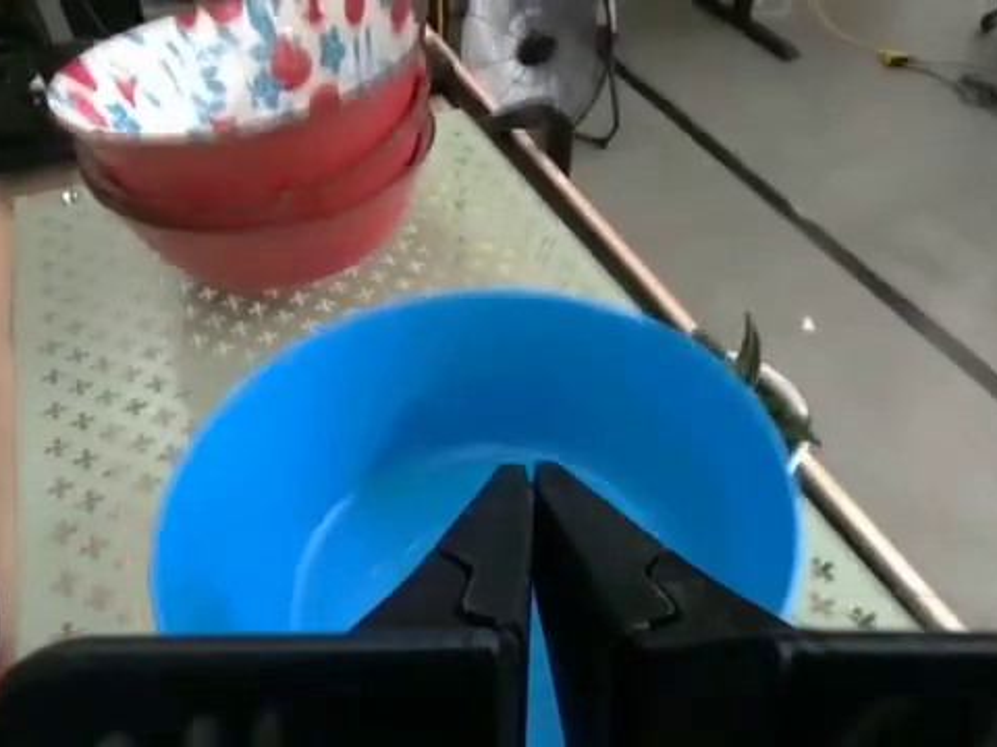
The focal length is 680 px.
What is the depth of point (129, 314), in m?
0.443
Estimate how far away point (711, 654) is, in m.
0.044
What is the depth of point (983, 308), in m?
1.735
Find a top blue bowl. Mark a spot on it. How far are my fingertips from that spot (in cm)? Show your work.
Where the fingertips would meet: at (538, 492), depth ≈ 10.9 cm
Top blue bowl: at (418, 434), depth ≈ 19.1 cm
Ahead = object depth - fingertip depth = 19.1 - 10.9 = 8.2 cm
Right of the fingertips ≈ -2.6 cm
Down from the fingertips ≈ -0.2 cm
Total distance = √(ahead² + right² + down²) = √(8.2² + (-2.6)² + (-0.2)²) = 8.6 cm
